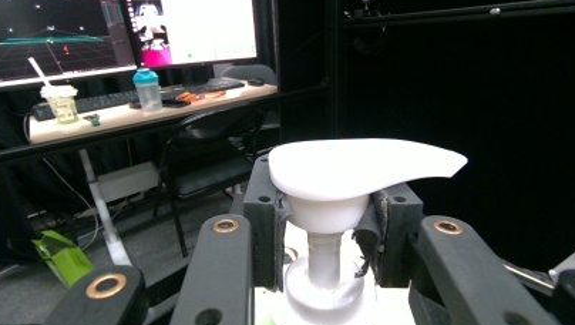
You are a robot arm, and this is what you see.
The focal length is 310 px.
(1) In this image, which is closer: the spot at (185,46) or the spot at (483,63)?
Solution: The spot at (483,63).
(2) The spot at (501,163) is it farther from camera than the spot at (74,230)?
Solution: No.
(3) Determine whether the spot at (118,49) is located at a distance greater than 9.2 feet from the camera.
Solution: No.
(4) Distance of the spot at (238,66) from camera < 20 feet?
Solution: Yes.
(5) Determine whether the spot at (2,164) is located at a distance greater than 5 feet from the camera.
Solution: No.
(6) What distance separates the spot at (501,163) from the spot at (483,63)?
Solution: 1.2 feet.
(7) So how far is the spot at (74,230) from the spot at (238,66)?
Solution: 4.8 feet.
